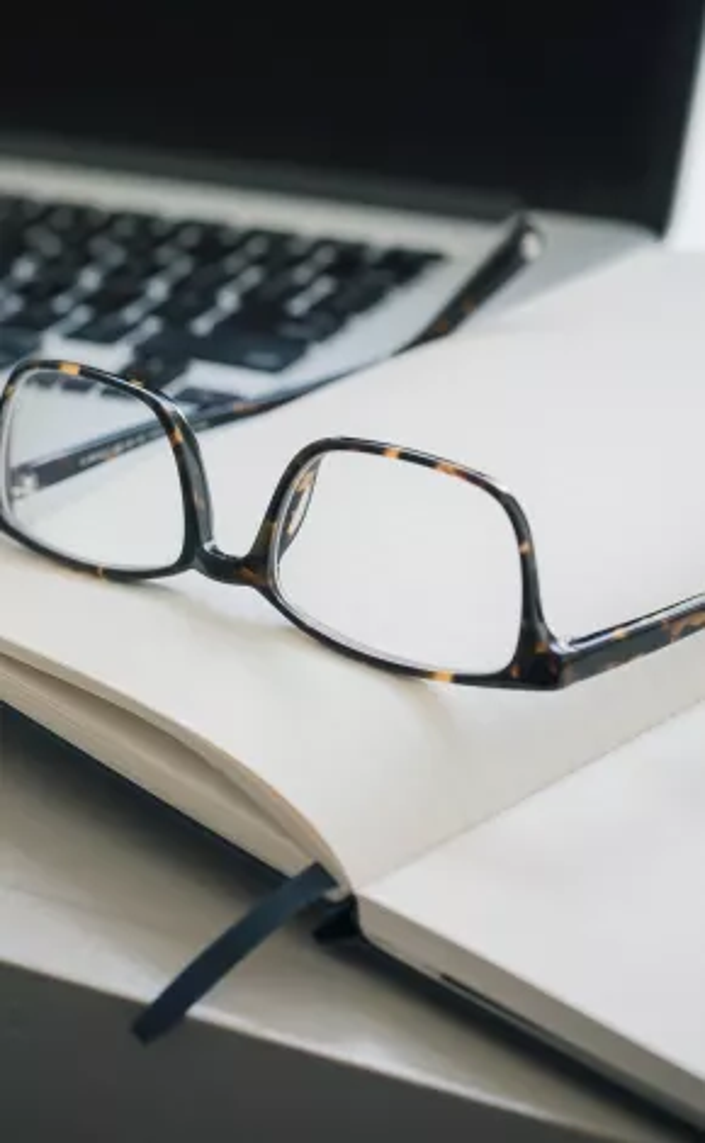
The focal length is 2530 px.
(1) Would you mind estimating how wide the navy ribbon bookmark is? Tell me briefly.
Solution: The navy ribbon bookmark has a width of 0.6 centimetres.
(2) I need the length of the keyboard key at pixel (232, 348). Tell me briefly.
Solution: The length of the keyboard key at pixel (232, 348) is about 4.0 centimetres.
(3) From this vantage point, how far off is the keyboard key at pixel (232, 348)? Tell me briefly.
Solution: The keyboard key at pixel (232, 348) sits 64.2 centimetres from the camera.
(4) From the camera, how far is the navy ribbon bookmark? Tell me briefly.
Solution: Looking through the camera, the navy ribbon bookmark is about 44.5 centimetres away.
